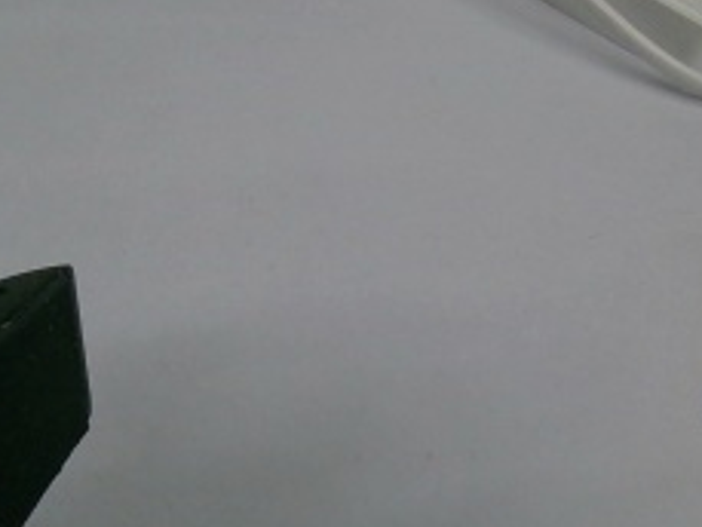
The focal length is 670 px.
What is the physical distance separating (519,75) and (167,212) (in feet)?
0.483

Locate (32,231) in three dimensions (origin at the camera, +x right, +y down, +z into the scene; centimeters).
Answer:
(-7.9, -0.8, 16.6)

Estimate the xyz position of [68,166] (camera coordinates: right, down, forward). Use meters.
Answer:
(-0.076, -0.026, 0.180)

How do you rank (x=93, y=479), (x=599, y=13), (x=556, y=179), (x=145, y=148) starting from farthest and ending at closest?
(x=599, y=13) > (x=556, y=179) > (x=145, y=148) > (x=93, y=479)

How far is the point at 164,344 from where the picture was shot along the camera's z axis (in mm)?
155

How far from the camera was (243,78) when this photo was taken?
8.52 inches

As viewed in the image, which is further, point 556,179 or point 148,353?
point 556,179

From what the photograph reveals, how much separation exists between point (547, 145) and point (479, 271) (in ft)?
0.219

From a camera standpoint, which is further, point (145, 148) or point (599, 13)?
point (599, 13)

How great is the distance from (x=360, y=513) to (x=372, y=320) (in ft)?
0.163

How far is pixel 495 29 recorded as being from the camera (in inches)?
10.63

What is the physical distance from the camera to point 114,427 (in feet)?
0.463

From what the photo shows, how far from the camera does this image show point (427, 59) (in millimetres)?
246

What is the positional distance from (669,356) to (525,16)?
161 mm

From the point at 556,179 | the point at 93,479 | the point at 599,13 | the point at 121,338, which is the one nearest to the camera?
the point at 93,479

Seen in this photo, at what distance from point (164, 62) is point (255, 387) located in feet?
0.377

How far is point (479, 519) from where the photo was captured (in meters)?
0.147

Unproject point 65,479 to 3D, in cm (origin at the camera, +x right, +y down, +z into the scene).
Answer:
(-5.7, 4.4, 13.3)

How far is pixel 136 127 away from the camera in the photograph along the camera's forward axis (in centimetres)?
19.4

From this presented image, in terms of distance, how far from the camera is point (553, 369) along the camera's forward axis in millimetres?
176

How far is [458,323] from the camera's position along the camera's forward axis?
0.177 meters

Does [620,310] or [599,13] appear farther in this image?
[599,13]

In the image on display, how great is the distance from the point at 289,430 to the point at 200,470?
0.070 feet
